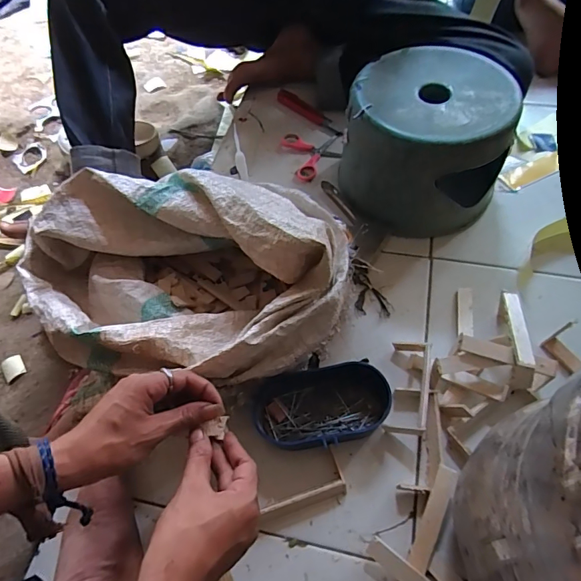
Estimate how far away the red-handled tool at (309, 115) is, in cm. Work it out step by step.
Edges: (277, 93), (343, 132)
Real span across the line of sight: about 14.8 cm
Span in pixels = sqrt((343 - 277)^2 + (132 - 93)^2) = 77 px
Focal length: about 420 px
Depth = focal length * real span / span in pixels = 420 * 14.8 / 77 = 80.7 cm
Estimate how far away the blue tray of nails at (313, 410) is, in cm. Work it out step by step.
Edges: (253, 419), (392, 394)
Real span across the line of sight: about 16.8 cm
Span in pixels = sqrt((392 - 253)^2 + (419 - 394)^2) = 141 px
Depth = focal length * real span / span in pixels = 420 * 16.8 / 141 = 50.0 cm
